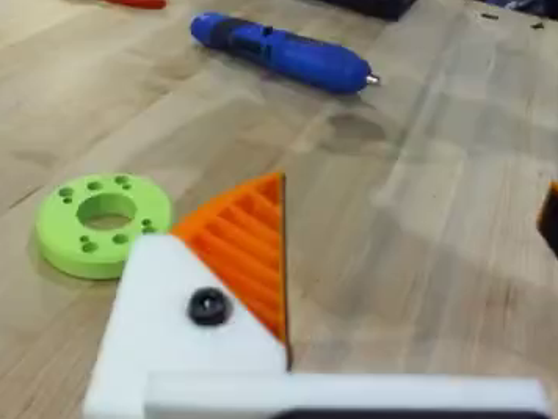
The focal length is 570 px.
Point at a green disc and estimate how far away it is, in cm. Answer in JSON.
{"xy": [85, 242], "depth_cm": 35.9}
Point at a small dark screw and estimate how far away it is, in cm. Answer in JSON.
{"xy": [210, 305], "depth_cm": 13.1}
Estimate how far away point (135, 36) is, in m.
0.648
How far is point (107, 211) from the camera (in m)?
0.398
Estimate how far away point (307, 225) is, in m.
0.427
